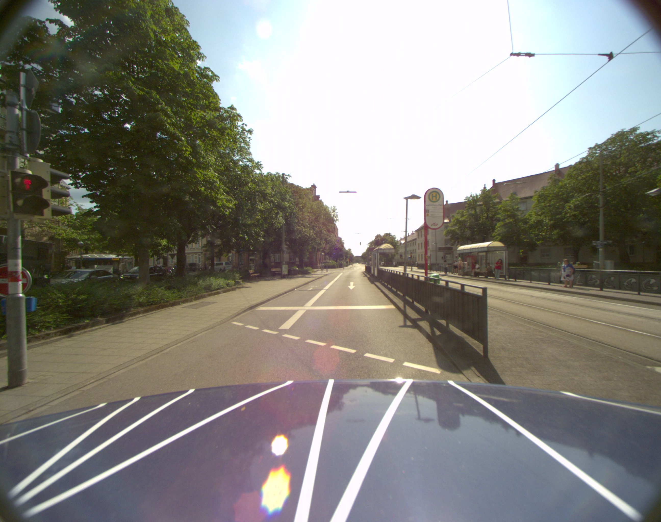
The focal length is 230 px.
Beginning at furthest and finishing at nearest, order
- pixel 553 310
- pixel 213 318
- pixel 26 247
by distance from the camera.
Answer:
pixel 26 247 → pixel 553 310 → pixel 213 318

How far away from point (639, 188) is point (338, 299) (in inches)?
1055

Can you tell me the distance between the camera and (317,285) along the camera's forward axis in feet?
57.3

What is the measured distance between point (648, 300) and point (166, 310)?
1741 cm

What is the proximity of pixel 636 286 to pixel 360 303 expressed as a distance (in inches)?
449

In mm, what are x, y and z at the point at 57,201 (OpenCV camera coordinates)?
(-3972, -893, 3364)

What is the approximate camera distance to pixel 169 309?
25.6 ft

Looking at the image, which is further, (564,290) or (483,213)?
(483,213)

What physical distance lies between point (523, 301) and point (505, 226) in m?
30.2

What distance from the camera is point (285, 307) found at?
9005 mm

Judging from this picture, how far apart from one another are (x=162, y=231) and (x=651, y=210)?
116 feet

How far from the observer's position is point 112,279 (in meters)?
14.3

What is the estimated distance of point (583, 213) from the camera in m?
22.5

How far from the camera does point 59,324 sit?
515cm

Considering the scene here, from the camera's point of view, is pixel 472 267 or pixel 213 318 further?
pixel 472 267

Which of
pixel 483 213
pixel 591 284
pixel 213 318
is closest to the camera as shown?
pixel 213 318

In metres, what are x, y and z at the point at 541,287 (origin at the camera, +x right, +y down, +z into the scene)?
(11.93, 1.36, 13.22)

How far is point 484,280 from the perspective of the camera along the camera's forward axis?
17843mm

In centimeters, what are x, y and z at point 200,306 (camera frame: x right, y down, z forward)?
(-500, 162, 882)

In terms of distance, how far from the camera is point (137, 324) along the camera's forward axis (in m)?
6.42

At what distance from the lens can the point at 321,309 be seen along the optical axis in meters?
8.15

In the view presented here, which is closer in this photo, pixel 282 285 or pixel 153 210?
pixel 153 210

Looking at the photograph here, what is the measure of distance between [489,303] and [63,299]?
1301cm
